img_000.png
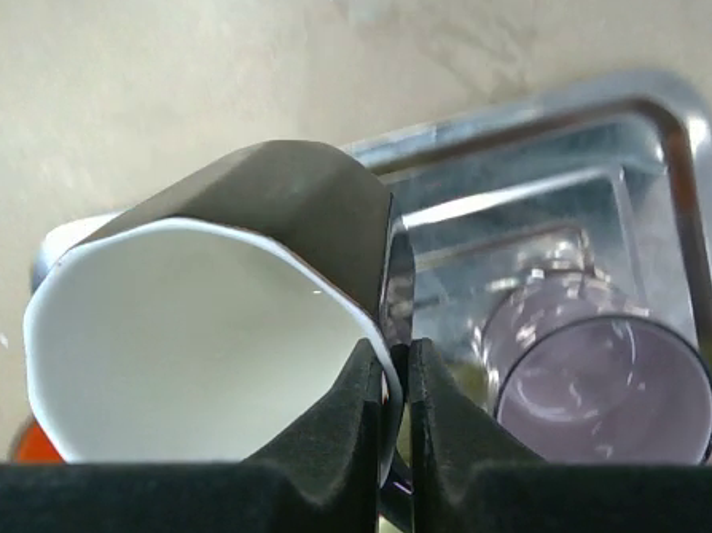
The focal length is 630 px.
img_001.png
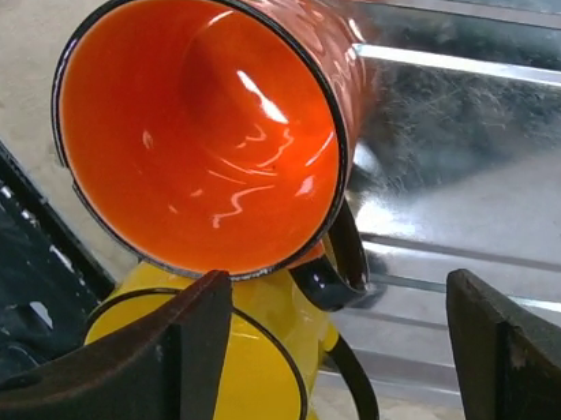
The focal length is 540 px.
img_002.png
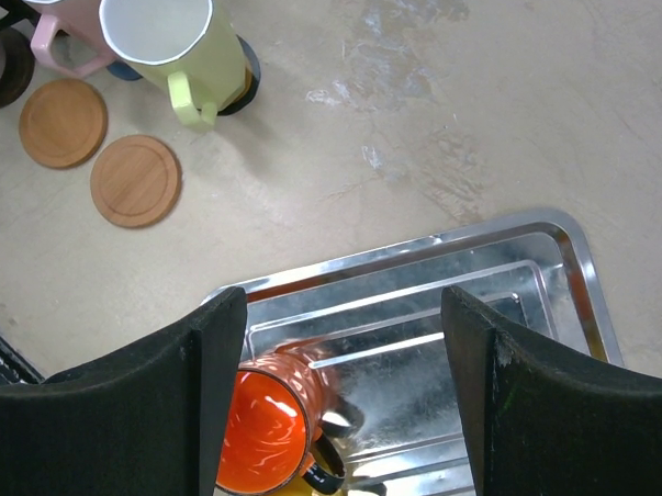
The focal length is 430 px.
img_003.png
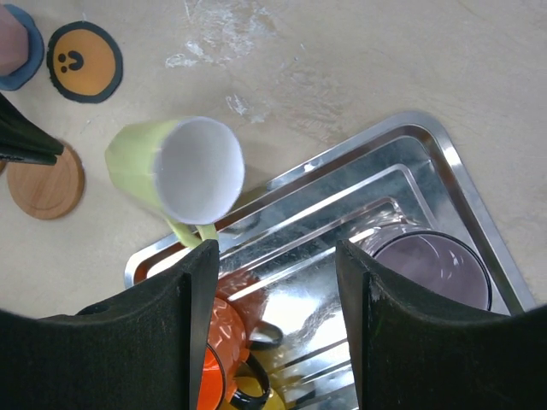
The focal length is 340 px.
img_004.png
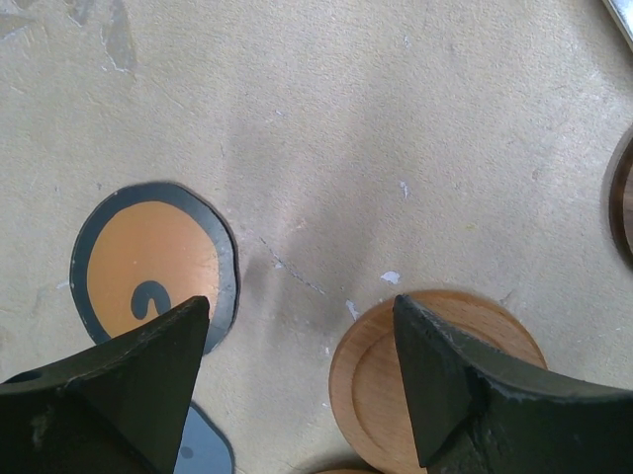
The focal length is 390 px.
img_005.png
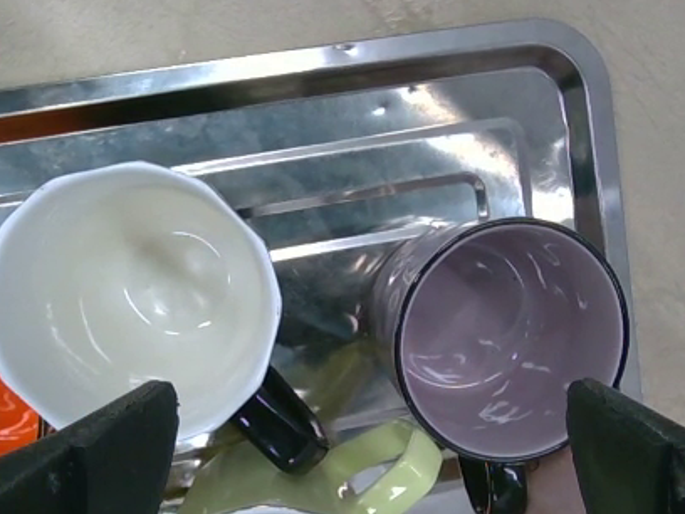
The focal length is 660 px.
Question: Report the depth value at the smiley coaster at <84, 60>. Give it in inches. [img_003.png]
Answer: ~13.9 in

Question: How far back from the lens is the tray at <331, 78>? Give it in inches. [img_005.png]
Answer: ~12.0 in

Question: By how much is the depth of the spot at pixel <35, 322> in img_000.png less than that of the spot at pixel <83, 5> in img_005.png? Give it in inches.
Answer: 6.2 in

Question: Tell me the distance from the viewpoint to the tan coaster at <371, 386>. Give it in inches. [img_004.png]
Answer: ~6.5 in

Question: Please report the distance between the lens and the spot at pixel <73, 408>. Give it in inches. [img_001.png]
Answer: ~2.6 in

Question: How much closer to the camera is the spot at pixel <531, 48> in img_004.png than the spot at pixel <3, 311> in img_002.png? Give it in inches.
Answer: 11.4 in

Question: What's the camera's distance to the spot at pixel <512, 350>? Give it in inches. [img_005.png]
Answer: ~11.9 in

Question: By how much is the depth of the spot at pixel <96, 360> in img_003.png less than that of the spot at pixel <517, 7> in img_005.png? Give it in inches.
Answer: 10.4 in

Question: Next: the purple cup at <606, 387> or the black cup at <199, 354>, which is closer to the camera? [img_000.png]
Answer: the black cup

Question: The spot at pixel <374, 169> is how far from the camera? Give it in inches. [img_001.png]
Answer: ~9.5 in

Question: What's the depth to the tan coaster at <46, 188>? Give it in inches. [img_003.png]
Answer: ~14.3 in

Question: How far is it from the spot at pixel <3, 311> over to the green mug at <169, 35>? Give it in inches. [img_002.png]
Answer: ~12.2 in

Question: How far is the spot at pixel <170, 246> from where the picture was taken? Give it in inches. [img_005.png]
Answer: ~11.4 in

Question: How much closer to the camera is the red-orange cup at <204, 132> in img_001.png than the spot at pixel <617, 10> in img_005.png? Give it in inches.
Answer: 3.4 in

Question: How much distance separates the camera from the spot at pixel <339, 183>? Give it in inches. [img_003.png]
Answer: ~12.6 in

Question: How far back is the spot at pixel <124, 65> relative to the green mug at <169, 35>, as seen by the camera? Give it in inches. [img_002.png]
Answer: ~3.3 in

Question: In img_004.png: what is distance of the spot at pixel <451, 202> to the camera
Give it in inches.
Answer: ~6.0 in

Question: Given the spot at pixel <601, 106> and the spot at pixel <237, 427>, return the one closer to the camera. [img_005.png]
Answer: the spot at pixel <237, 427>

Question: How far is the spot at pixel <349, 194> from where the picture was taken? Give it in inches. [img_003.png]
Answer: ~12.6 in

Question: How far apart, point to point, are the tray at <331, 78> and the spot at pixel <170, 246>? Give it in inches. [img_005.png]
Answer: ~4.1 in

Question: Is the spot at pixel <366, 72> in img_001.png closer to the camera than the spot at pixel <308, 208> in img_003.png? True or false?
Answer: true

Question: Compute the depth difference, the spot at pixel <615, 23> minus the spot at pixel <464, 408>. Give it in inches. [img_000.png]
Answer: ~7.5 in

